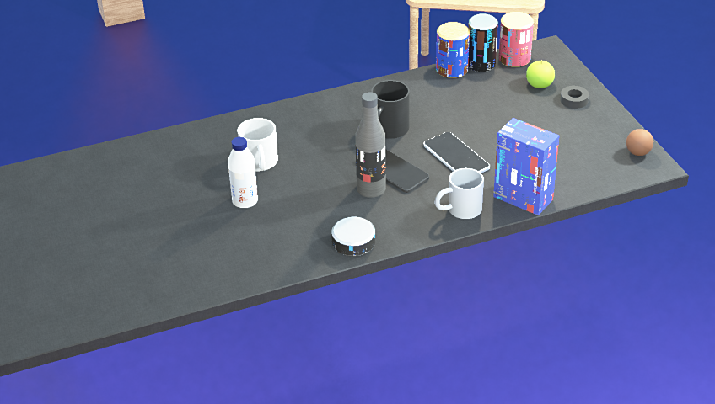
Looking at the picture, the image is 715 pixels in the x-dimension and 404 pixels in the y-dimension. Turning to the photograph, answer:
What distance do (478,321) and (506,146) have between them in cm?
118.9

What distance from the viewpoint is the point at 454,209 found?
259.3 centimetres

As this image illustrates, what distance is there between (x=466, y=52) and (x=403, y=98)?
27.4 cm

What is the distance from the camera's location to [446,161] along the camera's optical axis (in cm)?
273.1

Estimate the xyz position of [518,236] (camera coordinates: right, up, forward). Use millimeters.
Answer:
(485, -103, 3926)

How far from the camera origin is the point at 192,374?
3517 mm

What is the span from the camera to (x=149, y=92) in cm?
455.0

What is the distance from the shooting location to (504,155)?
2566mm

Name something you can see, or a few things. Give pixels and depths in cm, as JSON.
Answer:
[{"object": "bottle", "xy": [242, 174], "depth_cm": 258.3}, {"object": "can", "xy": [353, 236], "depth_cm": 251.3}]

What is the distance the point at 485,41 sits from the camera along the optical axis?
2.94 meters

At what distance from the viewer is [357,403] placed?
342.7cm

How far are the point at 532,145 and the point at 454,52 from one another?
1.613ft

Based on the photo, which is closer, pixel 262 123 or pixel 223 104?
pixel 262 123

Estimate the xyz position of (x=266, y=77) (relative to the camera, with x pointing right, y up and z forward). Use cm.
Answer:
(-32.2, 44.4, 460.8)

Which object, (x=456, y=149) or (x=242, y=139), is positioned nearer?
(x=242, y=139)

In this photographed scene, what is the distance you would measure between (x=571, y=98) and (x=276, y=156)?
26.35 inches

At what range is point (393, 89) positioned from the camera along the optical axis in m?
2.82

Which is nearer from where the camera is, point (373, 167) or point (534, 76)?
point (373, 167)
